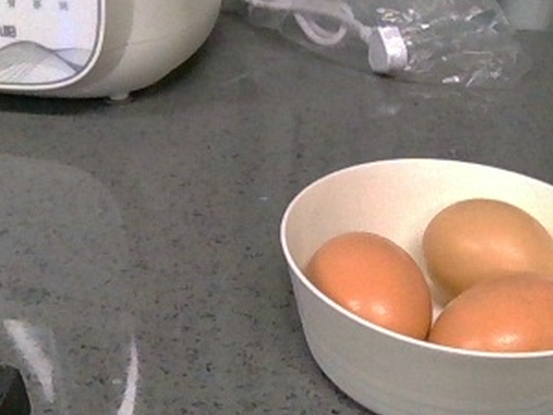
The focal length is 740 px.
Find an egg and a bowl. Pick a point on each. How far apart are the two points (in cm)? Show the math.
Egg: at (358, 270), depth ≈ 23.7 cm
Bowl: at (424, 386), depth ≈ 20.9 cm
Difference across the image ≈ 3.5 cm
Depth difference = 23.7 − 20.9 = 2.8 cm
Total distance = √(difference across the image² + depth difference²) = √(3.5² + 2.8²) = 4.5 cm
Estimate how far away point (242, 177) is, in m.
0.38
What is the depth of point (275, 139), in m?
0.42
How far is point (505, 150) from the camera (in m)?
0.42
